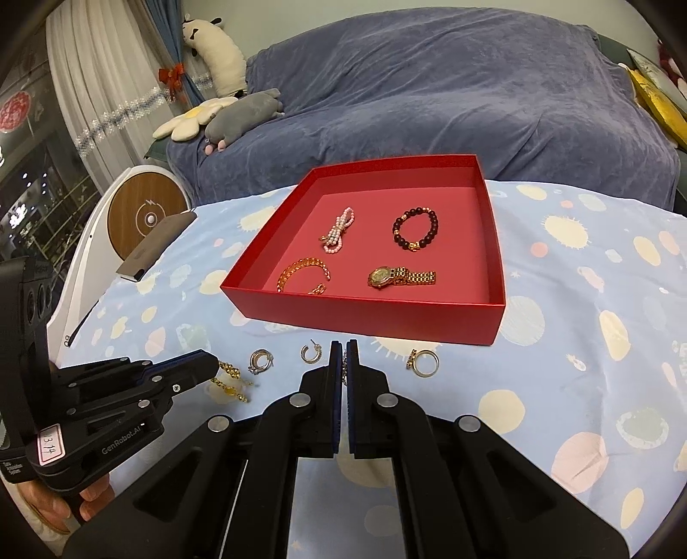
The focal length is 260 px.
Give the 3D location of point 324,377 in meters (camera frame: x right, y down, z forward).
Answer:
(-0.007, 0.037, 0.094)

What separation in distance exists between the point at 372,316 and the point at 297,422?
12.2 centimetres

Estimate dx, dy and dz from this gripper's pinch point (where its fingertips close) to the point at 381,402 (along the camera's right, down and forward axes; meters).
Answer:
(0.011, 0.003, -0.051)

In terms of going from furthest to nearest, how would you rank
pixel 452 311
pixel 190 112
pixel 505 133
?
1. pixel 190 112
2. pixel 505 133
3. pixel 452 311

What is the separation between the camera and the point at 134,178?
82.8 centimetres

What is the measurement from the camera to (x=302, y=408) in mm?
75

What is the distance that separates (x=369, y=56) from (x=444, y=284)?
1.18 meters

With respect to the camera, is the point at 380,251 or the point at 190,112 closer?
the point at 380,251

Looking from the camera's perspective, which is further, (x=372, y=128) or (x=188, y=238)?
(x=372, y=128)

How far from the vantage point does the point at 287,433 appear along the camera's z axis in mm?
65

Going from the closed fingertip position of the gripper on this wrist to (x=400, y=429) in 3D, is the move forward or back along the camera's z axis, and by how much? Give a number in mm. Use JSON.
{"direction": "back", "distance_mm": 64}

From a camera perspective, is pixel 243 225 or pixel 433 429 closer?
pixel 433 429

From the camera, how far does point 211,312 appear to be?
28.6 centimetres

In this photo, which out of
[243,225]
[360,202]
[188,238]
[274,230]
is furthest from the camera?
[188,238]

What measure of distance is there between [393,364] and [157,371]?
0.17 meters

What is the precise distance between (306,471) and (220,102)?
1550mm

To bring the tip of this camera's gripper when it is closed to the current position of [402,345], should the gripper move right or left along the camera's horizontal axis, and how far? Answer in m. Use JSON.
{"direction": "right", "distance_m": 0.045}

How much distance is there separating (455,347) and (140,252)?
0.63m

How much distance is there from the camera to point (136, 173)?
0.83m

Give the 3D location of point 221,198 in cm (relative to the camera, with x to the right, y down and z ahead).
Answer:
(-55.9, -36.9, 108.1)

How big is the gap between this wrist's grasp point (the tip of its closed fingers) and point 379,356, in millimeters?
77

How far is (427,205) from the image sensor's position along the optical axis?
313 millimetres

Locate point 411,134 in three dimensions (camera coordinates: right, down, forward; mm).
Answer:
(202, -427, 683)

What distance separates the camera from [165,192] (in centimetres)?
99.0

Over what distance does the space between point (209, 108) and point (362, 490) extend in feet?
4.98

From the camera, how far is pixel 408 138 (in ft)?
2.27

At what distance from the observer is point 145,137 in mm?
1081
